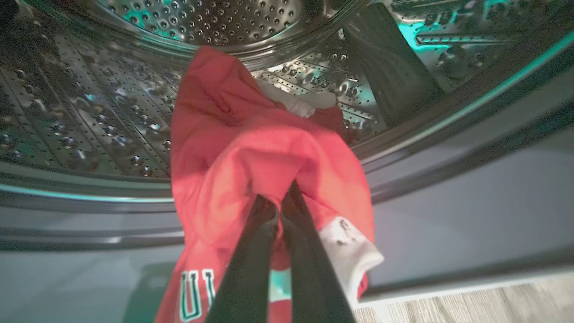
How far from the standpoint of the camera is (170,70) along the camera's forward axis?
0.342 metres

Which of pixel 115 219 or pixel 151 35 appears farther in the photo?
pixel 151 35

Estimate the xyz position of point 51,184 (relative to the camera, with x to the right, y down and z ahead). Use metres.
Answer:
(-0.146, 0.018, 0.133)

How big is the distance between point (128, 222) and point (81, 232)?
0.026m

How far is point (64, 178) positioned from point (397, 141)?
22.9 cm

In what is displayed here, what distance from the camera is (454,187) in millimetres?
124

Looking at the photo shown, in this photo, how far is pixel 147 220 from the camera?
0.518 ft

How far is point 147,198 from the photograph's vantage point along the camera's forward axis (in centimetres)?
16.5

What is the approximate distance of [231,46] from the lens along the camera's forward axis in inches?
14.59

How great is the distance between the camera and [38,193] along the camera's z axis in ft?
0.408

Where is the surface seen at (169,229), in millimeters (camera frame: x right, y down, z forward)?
(-85, 54, 162)

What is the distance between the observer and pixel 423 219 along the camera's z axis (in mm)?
132

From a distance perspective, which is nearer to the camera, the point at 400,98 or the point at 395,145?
the point at 395,145

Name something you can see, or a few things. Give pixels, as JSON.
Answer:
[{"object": "clothes", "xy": [268, 152]}, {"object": "steel drum", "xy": [90, 112]}]

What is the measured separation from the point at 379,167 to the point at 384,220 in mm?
37

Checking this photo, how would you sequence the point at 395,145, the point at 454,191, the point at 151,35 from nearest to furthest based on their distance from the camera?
the point at 454,191
the point at 395,145
the point at 151,35

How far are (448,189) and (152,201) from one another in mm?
200

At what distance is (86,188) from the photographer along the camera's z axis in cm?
14.6
